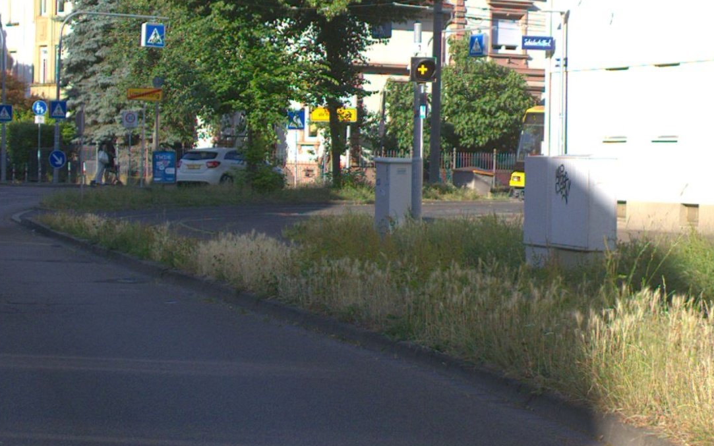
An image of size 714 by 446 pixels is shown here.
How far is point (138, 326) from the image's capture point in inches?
757

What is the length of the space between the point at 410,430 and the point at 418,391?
194 centimetres

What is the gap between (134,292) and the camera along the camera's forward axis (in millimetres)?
24174

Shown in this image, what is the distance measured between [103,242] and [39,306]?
43.7 ft

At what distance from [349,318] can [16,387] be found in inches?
190

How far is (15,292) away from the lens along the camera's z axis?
78.6ft

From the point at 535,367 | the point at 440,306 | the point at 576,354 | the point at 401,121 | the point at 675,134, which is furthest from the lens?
the point at 401,121

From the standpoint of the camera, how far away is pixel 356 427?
12283 millimetres

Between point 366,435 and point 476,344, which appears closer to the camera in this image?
point 366,435

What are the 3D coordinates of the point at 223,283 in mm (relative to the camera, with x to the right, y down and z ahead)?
(-1416, 641, 24069)

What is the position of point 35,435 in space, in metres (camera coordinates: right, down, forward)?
(-1.71, 1.12, 12.05)

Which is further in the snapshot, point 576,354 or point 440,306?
point 440,306

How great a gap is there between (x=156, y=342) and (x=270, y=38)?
4807 centimetres

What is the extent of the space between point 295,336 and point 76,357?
238 cm

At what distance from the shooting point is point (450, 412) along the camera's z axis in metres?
12.9

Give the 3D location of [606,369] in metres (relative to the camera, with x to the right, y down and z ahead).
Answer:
(1.36, 0.79, 12.37)

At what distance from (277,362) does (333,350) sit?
43.2 inches

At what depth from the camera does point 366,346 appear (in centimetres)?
1725

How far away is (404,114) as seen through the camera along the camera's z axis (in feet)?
240

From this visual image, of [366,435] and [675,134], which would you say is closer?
[366,435]

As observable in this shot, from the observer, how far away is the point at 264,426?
40.8ft

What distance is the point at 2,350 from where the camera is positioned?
16906mm

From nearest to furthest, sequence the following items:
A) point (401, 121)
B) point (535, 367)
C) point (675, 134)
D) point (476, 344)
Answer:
point (535, 367)
point (476, 344)
point (675, 134)
point (401, 121)
